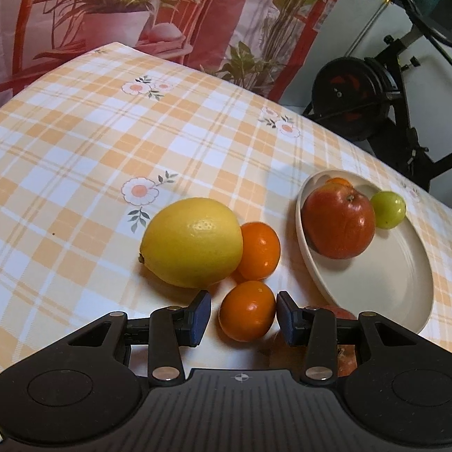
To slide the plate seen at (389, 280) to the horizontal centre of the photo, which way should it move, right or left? Left
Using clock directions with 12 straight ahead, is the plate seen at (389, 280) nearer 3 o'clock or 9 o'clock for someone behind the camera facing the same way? 3 o'clock
